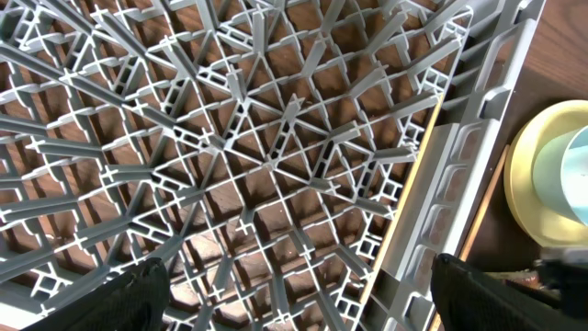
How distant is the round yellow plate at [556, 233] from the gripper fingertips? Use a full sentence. The gap between the jaw tips and the round yellow plate at [556, 233] is about 40.6 centimetres.
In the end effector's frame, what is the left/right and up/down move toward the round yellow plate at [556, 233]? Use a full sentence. In the gripper frame, pointing the fingers straight at the round yellow plate at [556, 233] calls for a shift of 31.0 centimetres right and 15.4 centimetres down.
